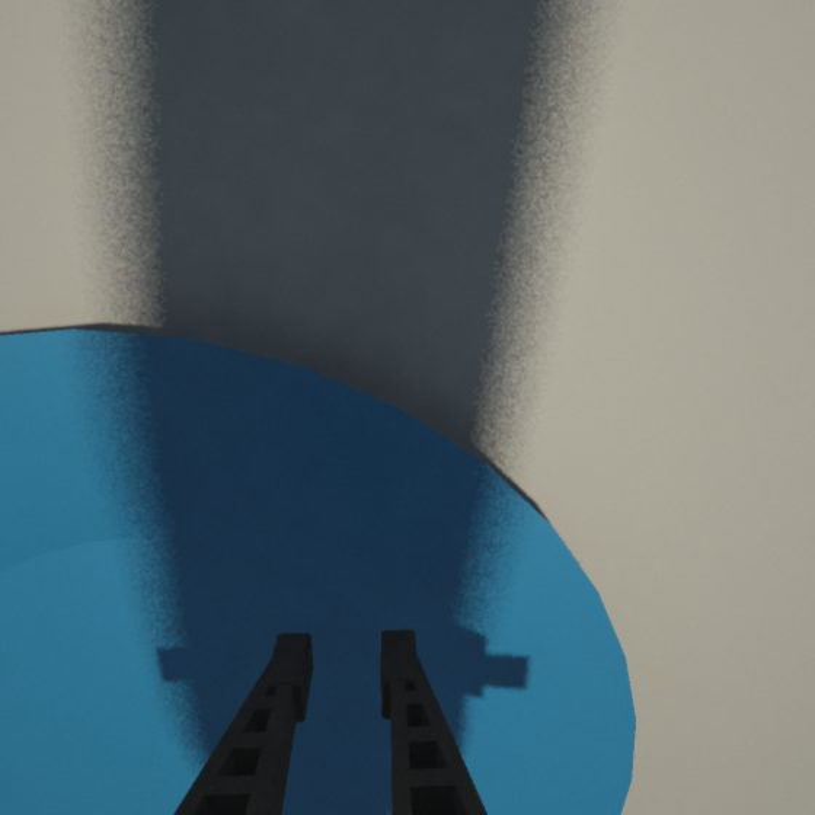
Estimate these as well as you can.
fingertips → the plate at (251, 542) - 0.034 metres
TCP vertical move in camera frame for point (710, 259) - up
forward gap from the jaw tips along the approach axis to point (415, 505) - 0.009 metres
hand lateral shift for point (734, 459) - right: 0.095 metres
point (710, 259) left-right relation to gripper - right
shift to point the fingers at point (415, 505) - right: 0.016 metres, up: 0.031 metres
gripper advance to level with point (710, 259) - 0.020 metres
